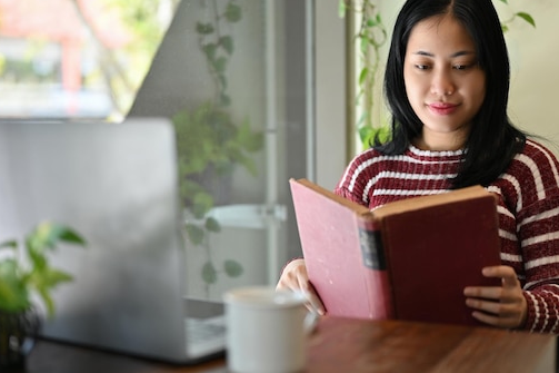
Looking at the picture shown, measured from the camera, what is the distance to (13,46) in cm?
394

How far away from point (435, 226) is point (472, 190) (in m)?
0.07

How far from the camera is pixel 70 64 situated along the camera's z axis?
4414mm

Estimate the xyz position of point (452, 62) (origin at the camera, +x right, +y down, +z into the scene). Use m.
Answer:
(0.31, -0.22, 1.51)

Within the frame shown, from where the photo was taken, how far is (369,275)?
3.63 feet

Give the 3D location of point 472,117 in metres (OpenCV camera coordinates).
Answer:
(0.35, -0.13, 1.56)

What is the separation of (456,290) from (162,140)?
517 millimetres

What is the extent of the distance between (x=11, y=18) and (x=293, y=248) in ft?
7.22

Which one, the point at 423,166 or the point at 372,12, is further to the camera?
the point at 372,12

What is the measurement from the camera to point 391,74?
166 cm

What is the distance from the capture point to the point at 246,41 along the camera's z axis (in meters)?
2.04

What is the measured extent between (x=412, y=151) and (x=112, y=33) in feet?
10.6

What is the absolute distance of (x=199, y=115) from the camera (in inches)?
75.8

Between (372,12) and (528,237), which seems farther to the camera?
(372,12)

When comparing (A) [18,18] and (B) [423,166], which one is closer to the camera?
(B) [423,166]

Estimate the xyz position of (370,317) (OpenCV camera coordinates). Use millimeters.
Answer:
(123, 176, 1152)

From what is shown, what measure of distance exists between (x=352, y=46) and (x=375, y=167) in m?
0.67

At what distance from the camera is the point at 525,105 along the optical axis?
1943mm

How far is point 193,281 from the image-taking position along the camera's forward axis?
1.71 m

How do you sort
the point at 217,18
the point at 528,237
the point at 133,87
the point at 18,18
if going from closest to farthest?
the point at 528,237 → the point at 217,18 → the point at 18,18 → the point at 133,87

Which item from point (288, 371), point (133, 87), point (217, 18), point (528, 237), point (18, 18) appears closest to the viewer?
point (288, 371)

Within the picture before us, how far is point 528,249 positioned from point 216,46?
2.91 ft

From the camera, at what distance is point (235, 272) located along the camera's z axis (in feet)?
6.39
